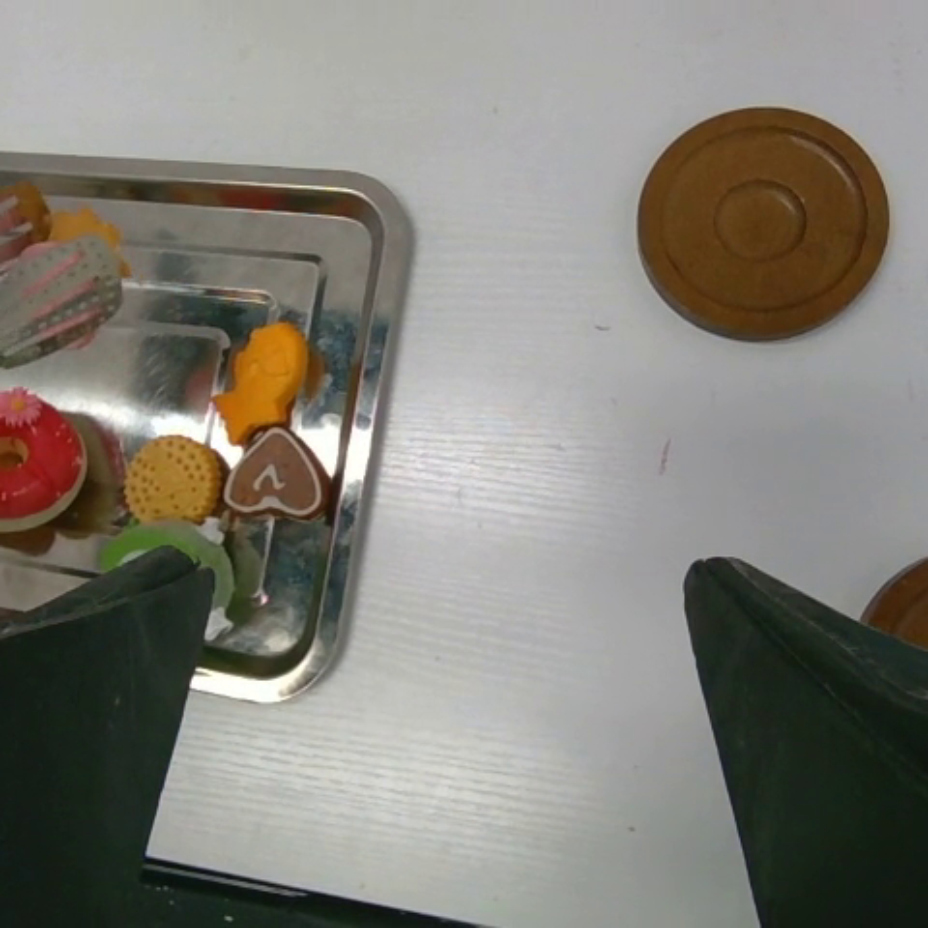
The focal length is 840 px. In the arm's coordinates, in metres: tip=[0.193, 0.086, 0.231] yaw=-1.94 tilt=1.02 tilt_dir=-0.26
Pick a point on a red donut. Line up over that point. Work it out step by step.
Red donut: pixel (4, 453)
Where the gripper would land: (540, 572)
Offset right in the image ≈ -0.257 m
Offset up in the image ≈ 0.055 m
Image right, in the arm's axes = (cos(yaw), sin(yaw)) = (cos(-1.94), sin(-1.94)) = (-0.361, -0.933)
Image up, in the arm's axes = (-sin(yaw), cos(yaw)) = (0.933, -0.361)
Move = offset right × image right + offset up × image up = -0.257 × (-0.361, -0.933) + 0.055 × (0.933, -0.361) = (0.144, 0.220) m
Target = tip + move = (0.193, 0.086) + (0.144, 0.220) = (0.337, 0.306) m
Length of the move = √(0.144² + 0.220²) = 0.263 m
Already lined up (within 0.02 m)? 0.263 ≥ 0.02, so no
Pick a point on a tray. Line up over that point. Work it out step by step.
Tray: pixel (261, 246)
Where the gripper would land: (540, 572)
Offset right in the image ≈ -0.140 m
Offset up in the image ≈ 0.163 m
Image right, in the arm's axes = (cos(yaw), sin(yaw)) = (cos(-1.94), sin(-1.94)) = (-0.361, -0.933)
Image up, in the arm's axes = (-sin(yaw), cos(yaw)) = (0.933, -0.361)
Move = offset right × image right + offset up × image up = -0.140 × (-0.361, -0.933) + 0.163 × (0.933, -0.361) = (0.203, 0.072) m
Target = tip + move = (0.193, 0.086) + (0.203, 0.072) = (0.396, 0.158) m
Length of the move = √(0.203² + 0.072²) = 0.215 m
Already lined up (within 0.02 m)? 0.215 ≥ 0.02, so no
